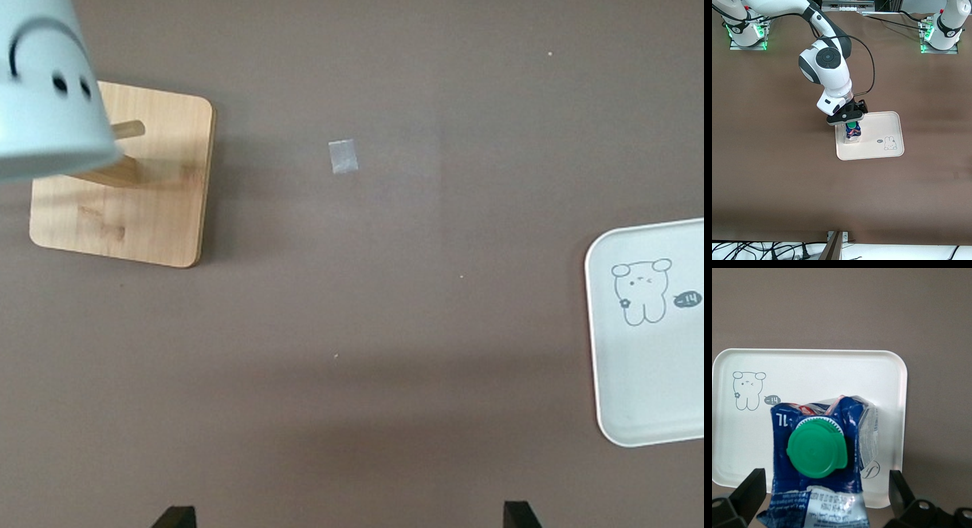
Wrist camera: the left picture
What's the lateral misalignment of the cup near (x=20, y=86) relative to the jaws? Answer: Close to 14.6 centimetres to the left.
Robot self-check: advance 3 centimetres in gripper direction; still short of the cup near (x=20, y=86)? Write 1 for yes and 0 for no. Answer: 1
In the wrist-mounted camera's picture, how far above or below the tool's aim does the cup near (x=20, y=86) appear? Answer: I'd say 15.6 centimetres up.
